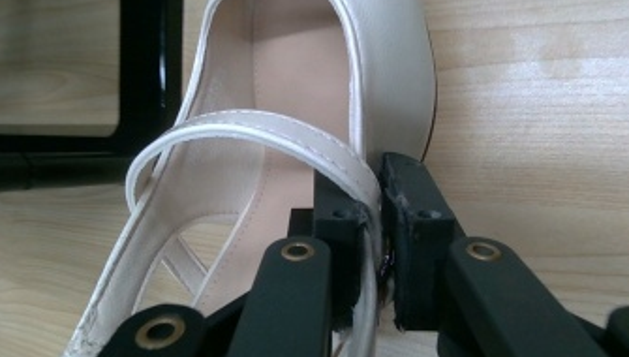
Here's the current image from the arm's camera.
(1) Distance of the point at x=83, y=160 from camera < 3.7 in? Answer in JSON.
Solution: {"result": false}
(2) How far back from the lens is the point at x=61, y=235? Measure in inches. Answer in JSON.
Solution: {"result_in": 11.7}
(3) Could you estimate how far the point at x=596, y=89 is from the camera? Measure in inches. Answer in JSON.
Solution: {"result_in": 5.4}
(4) How far away from the viewer does the point at x=556, y=192 sit? Measure in inches. Answer in JSON.
Solution: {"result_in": 5.7}
